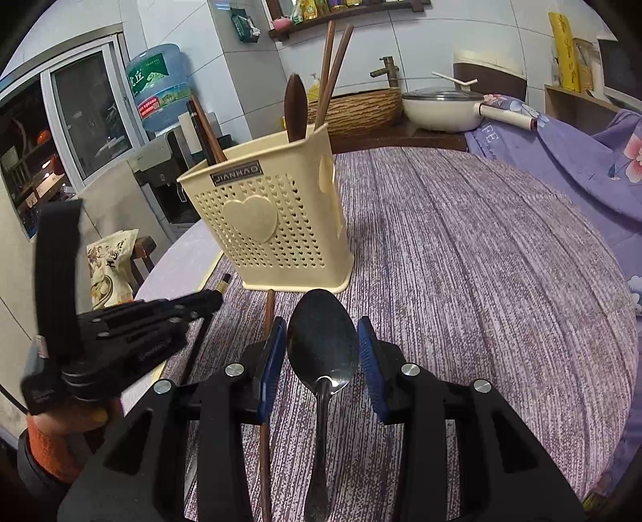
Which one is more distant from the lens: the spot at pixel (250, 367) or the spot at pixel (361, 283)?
spot at pixel (361, 283)
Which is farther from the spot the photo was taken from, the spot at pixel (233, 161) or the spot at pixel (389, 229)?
spot at pixel (389, 229)
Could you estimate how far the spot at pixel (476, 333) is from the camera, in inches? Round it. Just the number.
7
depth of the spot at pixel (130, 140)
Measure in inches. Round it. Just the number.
32
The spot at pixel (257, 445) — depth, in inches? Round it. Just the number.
6
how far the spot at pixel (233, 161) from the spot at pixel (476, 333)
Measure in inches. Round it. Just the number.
9
